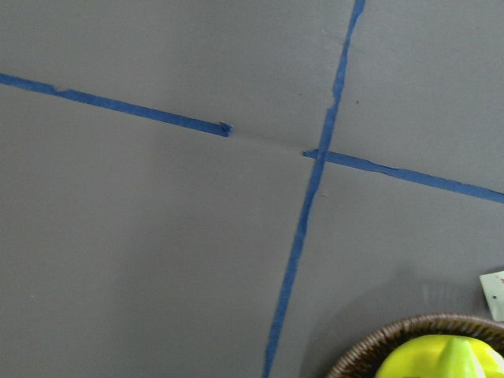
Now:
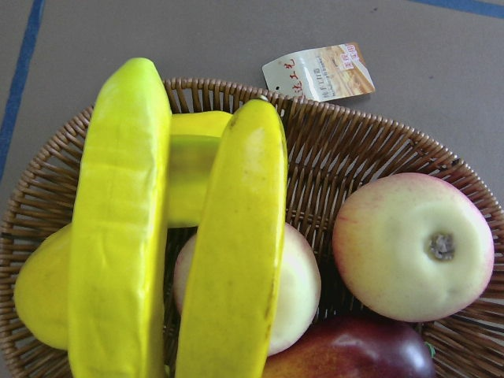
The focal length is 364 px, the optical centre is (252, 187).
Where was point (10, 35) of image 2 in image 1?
[284, 239]
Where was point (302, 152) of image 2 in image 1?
out of view
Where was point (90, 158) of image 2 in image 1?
out of view
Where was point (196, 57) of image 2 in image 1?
[429, 265]
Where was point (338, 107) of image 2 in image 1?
out of view
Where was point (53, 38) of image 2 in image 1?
[317, 244]
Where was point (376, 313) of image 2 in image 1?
out of view
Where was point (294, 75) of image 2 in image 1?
out of view
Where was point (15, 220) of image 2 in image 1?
out of view
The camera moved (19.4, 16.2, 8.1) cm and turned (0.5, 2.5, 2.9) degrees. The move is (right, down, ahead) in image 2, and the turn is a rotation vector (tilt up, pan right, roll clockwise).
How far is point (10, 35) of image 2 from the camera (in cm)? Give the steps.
Match in image 1: (284, 239)
Lens distortion: small
Without the rotation = (284, 239) rotated by (-0.5, -2.5, -2.9) degrees = (271, 241)
Parallax in x = 271 − 10 = 261 px
Pixels from centre = 271 − 252 = 19 px
Depth = (focal length × move right − pixels from centre × move ahead) ÷ parallax = (364 × 19.4 − 19 × 8.1) ÷ 261 = (7061.6 − 153.9) ÷ 261 = 6907.7 ÷ 261 = 26.5 cm
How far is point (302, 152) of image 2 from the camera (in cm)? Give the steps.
Match in image 1: out of view, so can't triangulate
Estimated depth ≈ 24.4 cm
